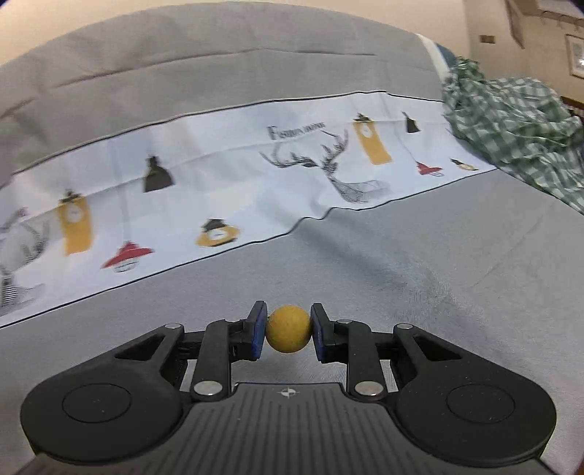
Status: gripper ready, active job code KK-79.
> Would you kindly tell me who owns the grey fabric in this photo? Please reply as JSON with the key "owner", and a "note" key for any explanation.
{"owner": null, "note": "The photo does not show who owns the grey fabric."}
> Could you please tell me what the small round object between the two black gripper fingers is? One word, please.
Ball
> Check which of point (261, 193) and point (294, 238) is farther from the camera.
Point (261, 193), it's more distant.
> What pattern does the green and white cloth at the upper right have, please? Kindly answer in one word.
Checked
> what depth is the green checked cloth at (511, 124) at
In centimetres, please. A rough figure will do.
Depth: 53cm.
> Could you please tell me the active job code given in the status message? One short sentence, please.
The active job code is KK-79.
